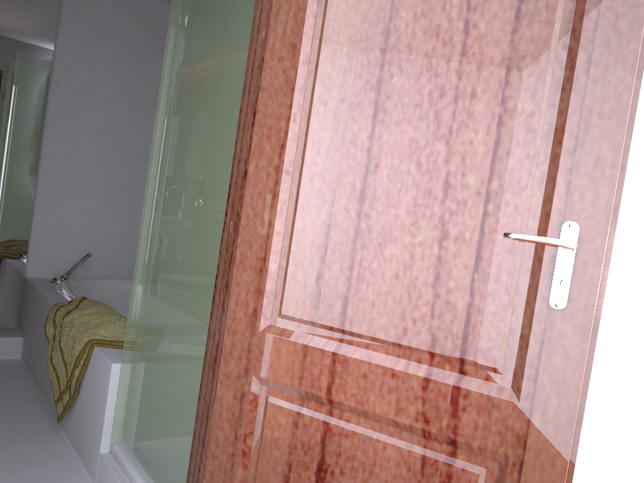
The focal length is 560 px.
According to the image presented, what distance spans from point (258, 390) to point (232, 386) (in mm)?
60

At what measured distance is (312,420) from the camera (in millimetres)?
1069

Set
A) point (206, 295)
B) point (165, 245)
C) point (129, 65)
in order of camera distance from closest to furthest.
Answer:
1. point (206, 295)
2. point (165, 245)
3. point (129, 65)

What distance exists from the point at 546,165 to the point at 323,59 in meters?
0.47

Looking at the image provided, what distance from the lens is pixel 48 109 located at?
3343mm

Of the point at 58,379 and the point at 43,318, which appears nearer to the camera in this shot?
the point at 58,379

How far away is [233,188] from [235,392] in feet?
1.44

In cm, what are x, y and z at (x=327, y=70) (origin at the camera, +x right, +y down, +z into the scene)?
(1, -33, 108)

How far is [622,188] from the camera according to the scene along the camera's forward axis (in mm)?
859

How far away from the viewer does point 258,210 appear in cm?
114

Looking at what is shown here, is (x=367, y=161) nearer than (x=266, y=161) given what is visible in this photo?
Yes

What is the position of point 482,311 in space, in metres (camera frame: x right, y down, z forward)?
(0.27, 0.12, 0.93)

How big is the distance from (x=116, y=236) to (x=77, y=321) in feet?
4.54

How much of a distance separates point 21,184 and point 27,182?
37 mm

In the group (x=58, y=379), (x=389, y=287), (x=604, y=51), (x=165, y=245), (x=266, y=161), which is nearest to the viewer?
(x=604, y=51)

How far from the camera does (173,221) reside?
1.81 m

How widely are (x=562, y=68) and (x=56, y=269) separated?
10.9ft

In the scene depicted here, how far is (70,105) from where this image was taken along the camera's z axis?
3.41 meters

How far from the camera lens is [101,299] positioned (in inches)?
137

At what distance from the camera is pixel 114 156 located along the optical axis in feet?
11.8

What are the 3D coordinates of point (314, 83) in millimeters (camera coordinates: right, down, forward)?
(-15, -310, 1095)

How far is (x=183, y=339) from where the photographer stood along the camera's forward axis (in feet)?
5.48

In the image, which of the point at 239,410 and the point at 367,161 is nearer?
the point at 367,161
